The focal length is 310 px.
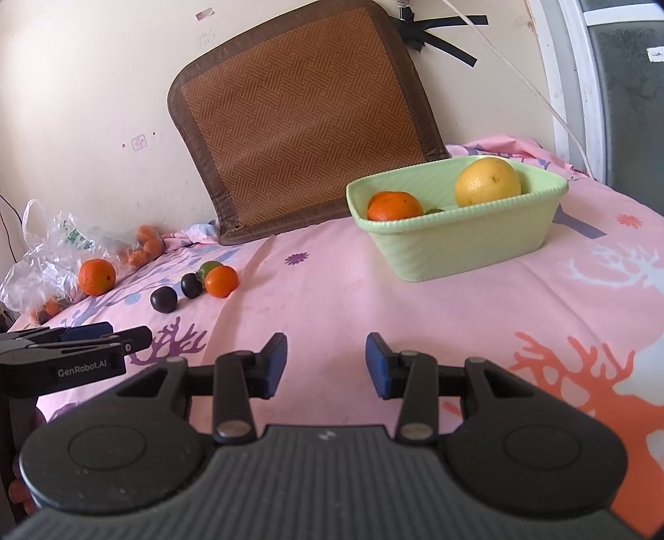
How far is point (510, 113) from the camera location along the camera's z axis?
410 mm

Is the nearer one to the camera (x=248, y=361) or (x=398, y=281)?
(x=248, y=361)

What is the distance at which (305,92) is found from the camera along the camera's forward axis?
0.411m

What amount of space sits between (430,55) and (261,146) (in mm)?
309

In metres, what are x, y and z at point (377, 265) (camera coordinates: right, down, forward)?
(0.044, -0.001, 0.252)

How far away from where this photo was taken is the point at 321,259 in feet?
0.964

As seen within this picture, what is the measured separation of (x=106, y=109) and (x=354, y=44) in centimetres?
46.7

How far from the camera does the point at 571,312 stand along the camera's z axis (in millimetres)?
137

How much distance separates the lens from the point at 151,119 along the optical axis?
44.4 cm

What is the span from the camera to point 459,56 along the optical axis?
1.236 feet

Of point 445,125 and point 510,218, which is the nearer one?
point 510,218

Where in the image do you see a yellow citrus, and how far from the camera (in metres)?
(488, 181), 0.219 metres

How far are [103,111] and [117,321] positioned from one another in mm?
429

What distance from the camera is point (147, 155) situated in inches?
18.76

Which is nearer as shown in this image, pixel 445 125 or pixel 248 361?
pixel 248 361

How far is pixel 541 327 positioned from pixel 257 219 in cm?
43.4

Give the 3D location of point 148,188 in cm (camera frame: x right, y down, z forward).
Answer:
(-33.3, -14.7, 50.7)

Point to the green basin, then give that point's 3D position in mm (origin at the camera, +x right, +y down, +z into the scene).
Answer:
(461, 245), at (91, -14, 191)

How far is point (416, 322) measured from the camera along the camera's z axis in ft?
0.585
